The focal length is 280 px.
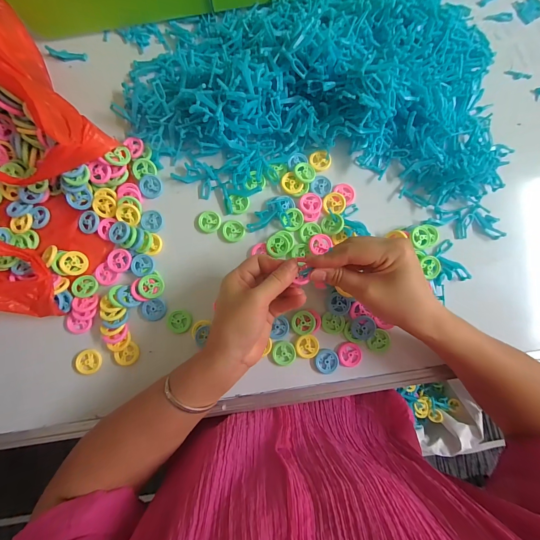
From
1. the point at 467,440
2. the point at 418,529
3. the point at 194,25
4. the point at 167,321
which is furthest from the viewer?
the point at 467,440

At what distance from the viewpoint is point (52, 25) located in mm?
387

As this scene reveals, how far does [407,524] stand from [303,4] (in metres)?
0.581

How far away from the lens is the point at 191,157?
383 mm

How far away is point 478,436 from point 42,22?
1035mm

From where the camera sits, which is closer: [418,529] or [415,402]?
[418,529]

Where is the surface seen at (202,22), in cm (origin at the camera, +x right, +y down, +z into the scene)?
(-9.4, -34.6, 39.8)

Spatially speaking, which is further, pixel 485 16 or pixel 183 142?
pixel 485 16

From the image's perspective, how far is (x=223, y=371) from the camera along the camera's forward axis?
27.2 centimetres

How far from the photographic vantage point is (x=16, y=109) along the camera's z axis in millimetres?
327

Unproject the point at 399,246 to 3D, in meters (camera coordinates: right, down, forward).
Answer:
(0.115, -0.021, 0.253)

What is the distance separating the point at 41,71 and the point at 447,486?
65.5 centimetres

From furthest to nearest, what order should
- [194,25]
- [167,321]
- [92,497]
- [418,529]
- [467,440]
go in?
[467,440]
[194,25]
[167,321]
[92,497]
[418,529]

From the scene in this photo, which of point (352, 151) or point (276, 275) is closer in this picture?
point (276, 275)

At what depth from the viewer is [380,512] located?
236mm

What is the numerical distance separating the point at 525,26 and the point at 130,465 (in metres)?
0.773

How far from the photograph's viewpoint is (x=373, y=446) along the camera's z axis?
343 millimetres

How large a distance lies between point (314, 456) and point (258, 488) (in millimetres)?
67

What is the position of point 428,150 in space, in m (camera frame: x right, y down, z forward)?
(0.205, -0.155, 0.369)

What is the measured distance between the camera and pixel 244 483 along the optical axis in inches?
10.52

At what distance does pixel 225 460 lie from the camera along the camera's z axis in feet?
0.929

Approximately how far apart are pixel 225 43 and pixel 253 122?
12.6 cm

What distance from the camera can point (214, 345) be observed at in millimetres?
269
